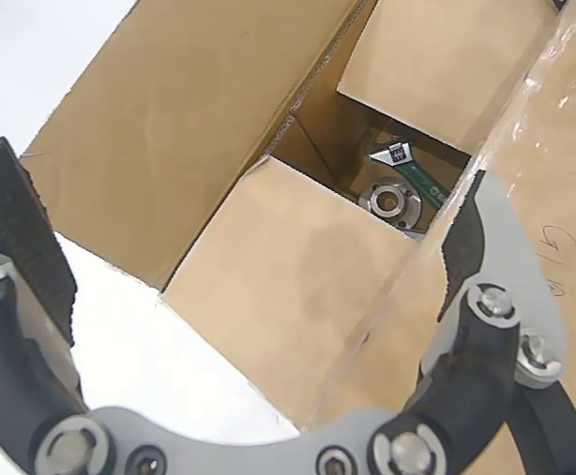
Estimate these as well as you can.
does the wrench @ (x=408, y=165) sit further than 80 cm away from the lens
Write 1 for yes and 0 for no.
0
Estimate the distance from the camera to point (x=370, y=315). Report lengths in centimetres.
25.5
State how much farther from the camera point (x=86, y=172) is than point (x=513, y=413). Report lengths in centimetres.
18.1
Between point (x=462, y=288) and point (x=161, y=30), which is nearer the lens?
point (x=462, y=288)
Estimate how far from the lens point (x=221, y=385) is. Report lengths in centimetres.
43.4
Where along the depth axis is point (x=62, y=205), counting from the camera? Report lengths in centimetres.
27.0
